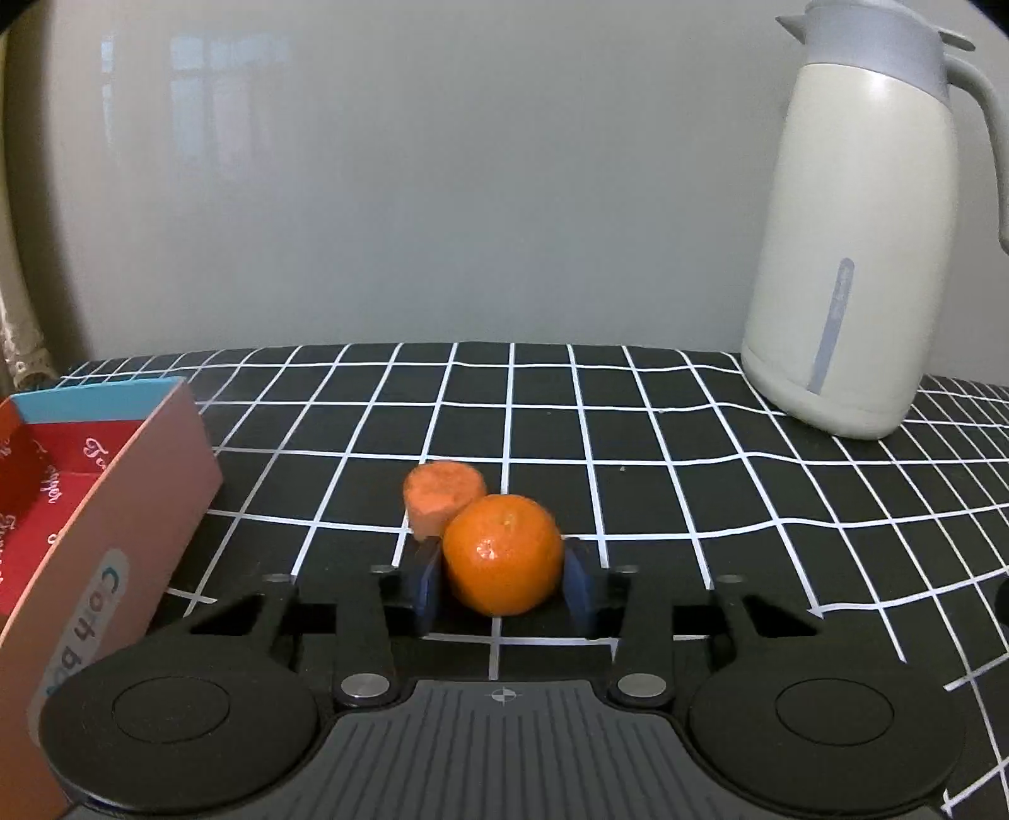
The real width of the tangerine near (502, 547) is roughly 3.3 cm.
Of the red cardboard box and the tall cream thermos jug, the lower depth value goes to the red cardboard box.
Seen from the camera, the tangerine near (502, 547) lies at a depth of 12.4 cm.
